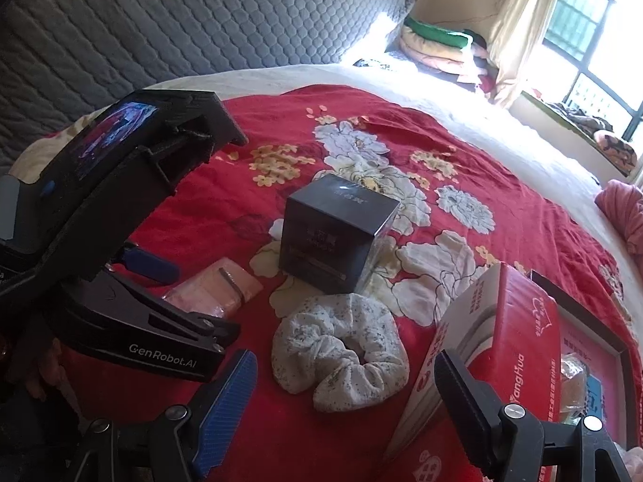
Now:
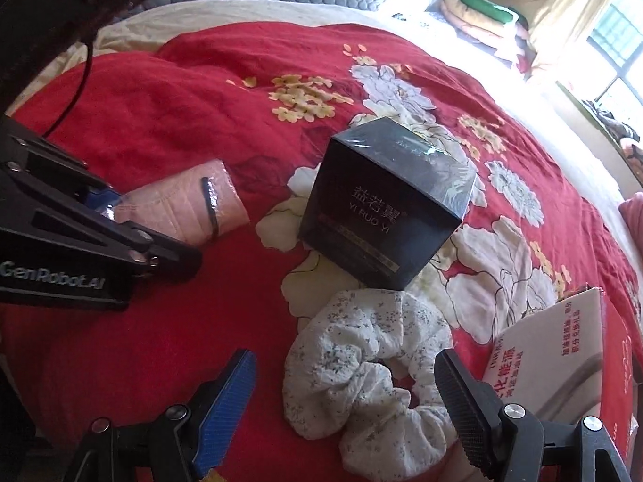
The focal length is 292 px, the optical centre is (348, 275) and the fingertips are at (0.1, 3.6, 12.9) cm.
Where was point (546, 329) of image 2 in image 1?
[463, 302]
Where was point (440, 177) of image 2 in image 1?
[364, 211]
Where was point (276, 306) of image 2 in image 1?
[266, 314]
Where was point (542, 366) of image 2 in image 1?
[456, 326]
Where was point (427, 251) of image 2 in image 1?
[361, 263]
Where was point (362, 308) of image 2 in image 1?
[321, 305]
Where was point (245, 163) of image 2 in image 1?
[238, 220]
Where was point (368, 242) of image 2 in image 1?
[325, 264]
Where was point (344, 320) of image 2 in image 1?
[308, 311]
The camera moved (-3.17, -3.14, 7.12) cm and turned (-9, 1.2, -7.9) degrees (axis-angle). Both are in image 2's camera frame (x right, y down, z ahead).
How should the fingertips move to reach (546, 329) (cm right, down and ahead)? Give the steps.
Same point in image 1: (463, 302)
Lens distortion: too large to triangulate
Depth: about 13.3 cm
Right of the camera: about 11.0 cm
Down from the camera: about 3.0 cm
Offset = (right, down, depth) - fingertips = (11.0, 3.0, 13.3) - (0.1, 3.6, 12.9) = (10.9, -0.6, 0.4) cm
Would closing now pinch that exact spot? no
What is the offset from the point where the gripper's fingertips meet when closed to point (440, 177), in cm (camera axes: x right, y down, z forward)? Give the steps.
Same point in image 1: (364, 211)
Lens distortion: too large to triangulate
Depth: about 14.1 cm
Right of the camera: about 4.8 cm
Down from the camera: about -5.1 cm
Offset = (right, down, depth) - fingertips = (4.8, -5.1, 14.1) - (0.1, 3.6, 12.9) = (4.7, -8.7, 1.2) cm
Would closing now pinch that exact spot? no
